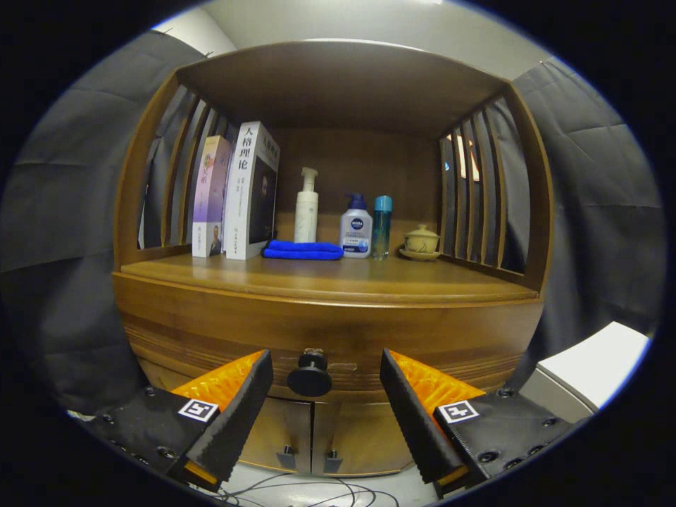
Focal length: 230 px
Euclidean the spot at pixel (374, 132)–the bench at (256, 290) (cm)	No bench in view
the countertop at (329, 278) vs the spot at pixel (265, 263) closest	countertop at (329, 278)
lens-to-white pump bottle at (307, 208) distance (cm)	43.4
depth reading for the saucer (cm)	44.5
